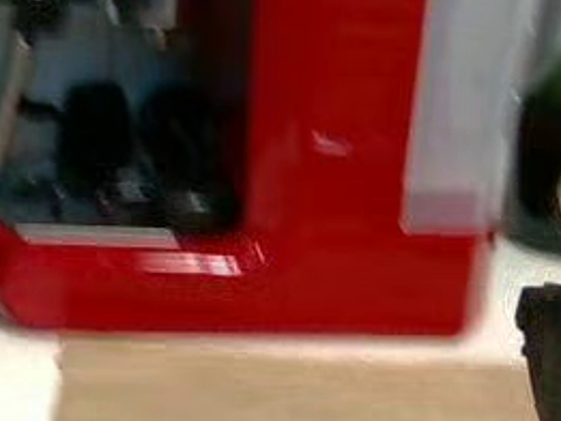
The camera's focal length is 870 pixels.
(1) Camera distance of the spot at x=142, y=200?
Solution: 42 cm.
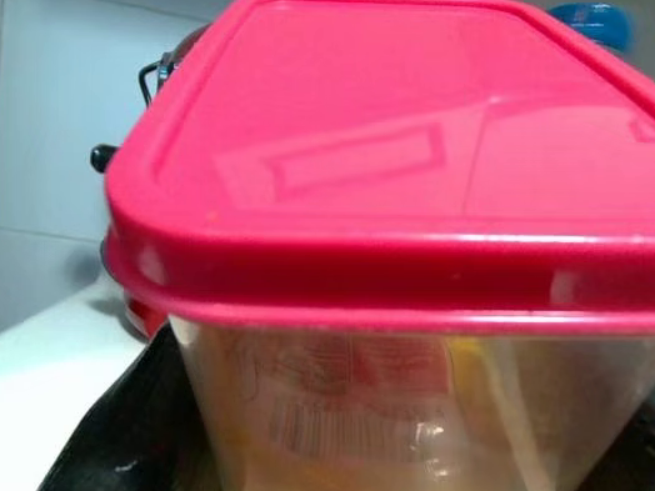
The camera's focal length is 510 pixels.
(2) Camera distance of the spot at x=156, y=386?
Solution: 6 cm.
